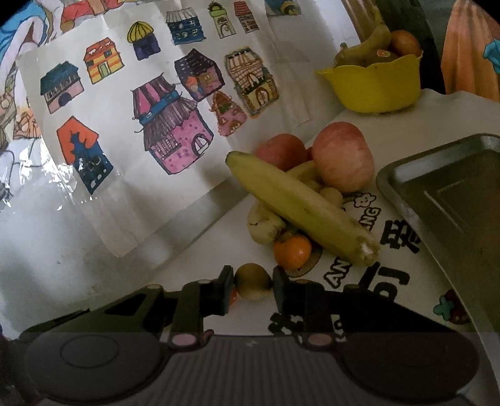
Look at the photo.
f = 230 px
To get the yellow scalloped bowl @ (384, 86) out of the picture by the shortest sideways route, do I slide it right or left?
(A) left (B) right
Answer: B
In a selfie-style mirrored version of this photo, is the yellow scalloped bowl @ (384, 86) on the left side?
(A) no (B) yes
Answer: B
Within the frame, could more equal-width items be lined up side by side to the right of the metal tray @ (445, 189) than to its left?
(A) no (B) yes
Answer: A
